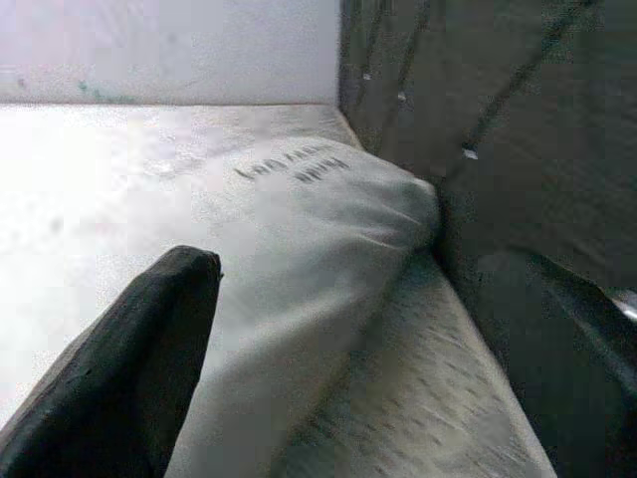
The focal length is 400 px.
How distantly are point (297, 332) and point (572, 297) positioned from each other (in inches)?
8.90

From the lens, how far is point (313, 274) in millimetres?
322

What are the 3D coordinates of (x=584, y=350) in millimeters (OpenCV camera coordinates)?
(44, 19, 67)

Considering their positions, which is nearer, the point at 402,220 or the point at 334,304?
the point at 334,304

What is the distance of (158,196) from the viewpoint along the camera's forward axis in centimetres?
36.6

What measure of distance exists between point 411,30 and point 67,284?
1.935ft

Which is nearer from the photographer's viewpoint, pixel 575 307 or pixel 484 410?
pixel 575 307

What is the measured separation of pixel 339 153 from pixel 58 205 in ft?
1.697

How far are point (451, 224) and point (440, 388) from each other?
0.668ft

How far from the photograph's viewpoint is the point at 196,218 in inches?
13.00

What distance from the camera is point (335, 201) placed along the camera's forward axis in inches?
15.67

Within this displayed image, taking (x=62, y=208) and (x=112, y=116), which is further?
(x=112, y=116)

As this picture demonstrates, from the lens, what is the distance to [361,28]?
936 mm

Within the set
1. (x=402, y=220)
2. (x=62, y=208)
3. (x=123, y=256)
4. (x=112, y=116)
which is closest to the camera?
(x=123, y=256)

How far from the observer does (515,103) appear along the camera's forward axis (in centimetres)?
37.1

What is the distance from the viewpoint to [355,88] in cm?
102.8

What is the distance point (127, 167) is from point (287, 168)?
0.563m

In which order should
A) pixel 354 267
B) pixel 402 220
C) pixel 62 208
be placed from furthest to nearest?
1. pixel 62 208
2. pixel 402 220
3. pixel 354 267

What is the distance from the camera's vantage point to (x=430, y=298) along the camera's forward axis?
479mm

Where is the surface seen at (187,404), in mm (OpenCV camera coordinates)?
(-27, 35, 84)

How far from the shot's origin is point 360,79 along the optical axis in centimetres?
96.3

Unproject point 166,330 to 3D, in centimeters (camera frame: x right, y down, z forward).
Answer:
(-2.6, 1.6, 7.0)

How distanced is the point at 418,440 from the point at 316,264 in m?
0.169
